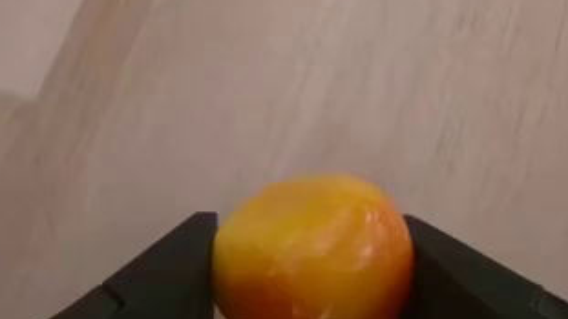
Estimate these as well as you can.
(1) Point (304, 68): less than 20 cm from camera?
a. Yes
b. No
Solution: a
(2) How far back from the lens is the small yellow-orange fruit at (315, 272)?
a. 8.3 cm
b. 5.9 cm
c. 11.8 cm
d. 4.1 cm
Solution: a
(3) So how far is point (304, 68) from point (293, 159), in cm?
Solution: 2.0 cm
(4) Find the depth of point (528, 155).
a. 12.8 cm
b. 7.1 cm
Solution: a
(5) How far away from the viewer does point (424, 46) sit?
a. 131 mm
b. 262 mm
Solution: a
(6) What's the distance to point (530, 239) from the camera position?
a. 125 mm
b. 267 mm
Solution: a
